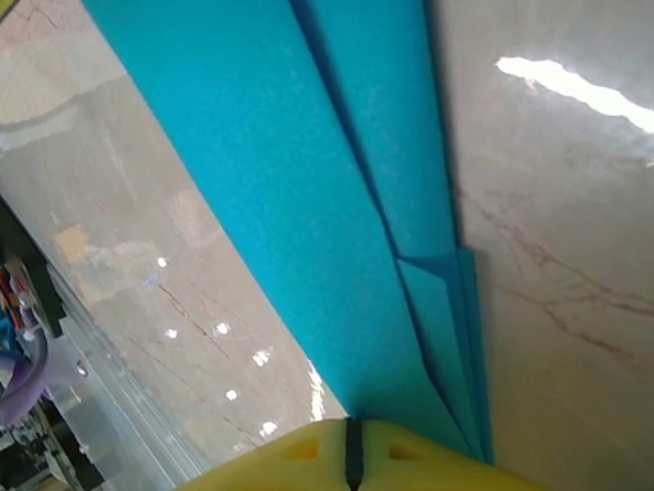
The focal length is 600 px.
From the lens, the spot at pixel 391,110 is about 55 millimetres away.
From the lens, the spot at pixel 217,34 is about 65 millimetres away.
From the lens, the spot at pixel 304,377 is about 109 millimetres away.
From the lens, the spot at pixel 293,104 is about 63 millimetres away.
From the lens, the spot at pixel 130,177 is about 136 millimetres away.
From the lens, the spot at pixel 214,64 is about 69 millimetres away.
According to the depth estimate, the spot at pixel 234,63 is 66 millimetres from the camera.
